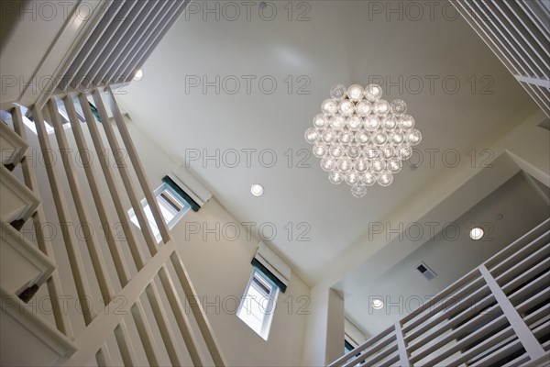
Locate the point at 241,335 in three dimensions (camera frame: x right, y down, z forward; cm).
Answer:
(-37, 169, 460)

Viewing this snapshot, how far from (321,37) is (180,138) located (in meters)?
2.25

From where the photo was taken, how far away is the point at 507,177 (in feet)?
15.8

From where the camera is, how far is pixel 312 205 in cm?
576

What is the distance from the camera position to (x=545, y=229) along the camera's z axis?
3.30 meters

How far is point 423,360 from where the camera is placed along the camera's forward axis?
565 centimetres

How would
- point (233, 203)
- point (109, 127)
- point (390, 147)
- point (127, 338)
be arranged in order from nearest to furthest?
point (127, 338) → point (109, 127) → point (390, 147) → point (233, 203)

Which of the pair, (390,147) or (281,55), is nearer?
(390,147)

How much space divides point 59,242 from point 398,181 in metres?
4.00

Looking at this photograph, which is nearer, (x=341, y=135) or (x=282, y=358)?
(x=341, y=135)

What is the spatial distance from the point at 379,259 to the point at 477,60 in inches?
106

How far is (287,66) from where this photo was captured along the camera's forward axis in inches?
190

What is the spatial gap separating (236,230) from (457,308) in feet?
10.5

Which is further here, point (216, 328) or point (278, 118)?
point (278, 118)

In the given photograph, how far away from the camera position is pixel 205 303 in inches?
180

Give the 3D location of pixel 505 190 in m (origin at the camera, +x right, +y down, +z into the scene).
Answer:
(2.80, 0.08, 5.01)

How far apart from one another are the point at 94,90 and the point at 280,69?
235 cm

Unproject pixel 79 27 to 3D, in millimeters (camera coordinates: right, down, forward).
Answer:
(-1099, -872, 2318)

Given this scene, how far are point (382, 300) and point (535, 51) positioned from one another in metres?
4.26

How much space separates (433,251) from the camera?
5.57 m

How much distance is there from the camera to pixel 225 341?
4.39 meters

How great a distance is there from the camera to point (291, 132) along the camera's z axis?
5.32 m

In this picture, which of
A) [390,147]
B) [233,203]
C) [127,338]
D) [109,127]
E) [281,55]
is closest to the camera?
[127,338]
